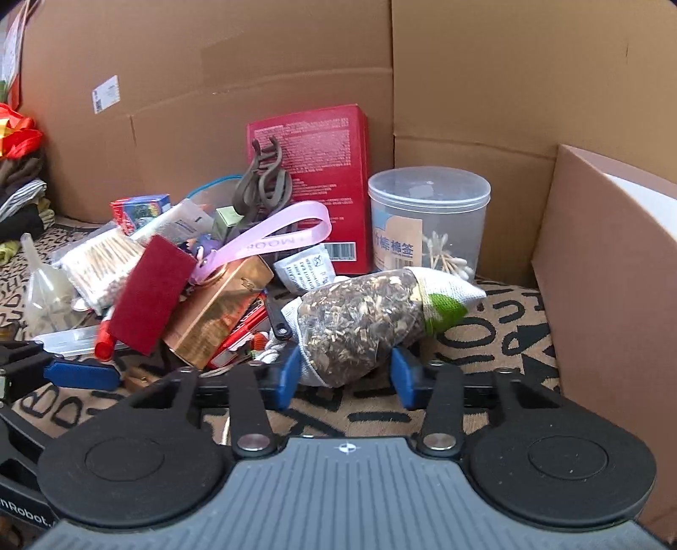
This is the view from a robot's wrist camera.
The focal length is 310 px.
Query: Tell me which of the brown container at [601, 271] and pixel [349, 60] sits nearer to the lens.
Result: The brown container at [601, 271], it seems.
Query: 7 cm — is the seed pouch at [364, 322] closer than that to the camera? Answer yes or no.
Result: no
Query: Is pixel [236, 409] out past 4 cm from the camera? Answer yes or no.
Result: yes
Query: What's the as-the-crow-flies distance from the seed pouch at [364, 322] to the brown container at [601, 271] in cm?
Result: Around 13.3 cm.
Query: Quick one: depth of pixel [278, 93] in cm?
Result: Close to 26.0 cm.
Query: What's the z-distance of pixel [230, 273] from the camera in cm?
Result: I'd say 18.5 cm.
Query: Seen from the camera, which is farther off, pixel [348, 203] or pixel [133, 170]?
Result: Pixel [133, 170] is further.
Query: Depth to pixel [141, 249], please. Answer in cm.
Result: Close to 23.6 cm.
